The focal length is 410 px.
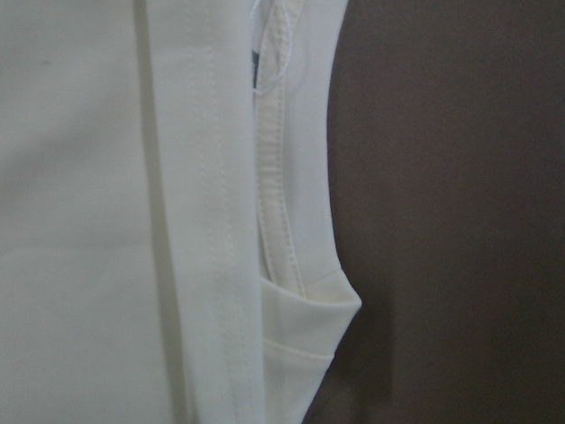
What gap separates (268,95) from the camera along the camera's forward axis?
0.15 m

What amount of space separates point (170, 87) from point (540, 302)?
17.8 centimetres

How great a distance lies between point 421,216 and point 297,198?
0.05m

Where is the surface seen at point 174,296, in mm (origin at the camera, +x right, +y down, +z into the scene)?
(-38, 29, 145)

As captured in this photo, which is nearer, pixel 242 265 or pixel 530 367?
pixel 242 265

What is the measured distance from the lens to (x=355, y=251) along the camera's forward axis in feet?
0.54

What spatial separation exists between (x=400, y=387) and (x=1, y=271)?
6.01 inches

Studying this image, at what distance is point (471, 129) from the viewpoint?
17.5 cm

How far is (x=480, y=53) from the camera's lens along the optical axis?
0.576 feet

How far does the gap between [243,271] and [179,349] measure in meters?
0.04

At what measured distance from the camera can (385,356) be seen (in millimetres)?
167

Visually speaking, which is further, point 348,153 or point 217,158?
point 348,153

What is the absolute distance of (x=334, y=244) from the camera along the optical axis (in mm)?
162

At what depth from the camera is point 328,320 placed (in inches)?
6.10

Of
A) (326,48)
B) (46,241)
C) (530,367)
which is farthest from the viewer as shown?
(530,367)

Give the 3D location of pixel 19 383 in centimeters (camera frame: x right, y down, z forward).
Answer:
(-8.6, 5.6, 13.5)

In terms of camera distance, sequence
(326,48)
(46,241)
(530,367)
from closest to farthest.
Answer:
1. (46,241)
2. (326,48)
3. (530,367)

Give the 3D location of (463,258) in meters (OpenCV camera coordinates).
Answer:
(0.076, 0.020, 0.175)

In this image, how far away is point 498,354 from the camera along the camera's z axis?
0.587 feet

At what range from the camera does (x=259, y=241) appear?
0.15 meters

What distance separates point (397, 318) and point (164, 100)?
122mm

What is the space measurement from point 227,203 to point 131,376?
0.07 metres
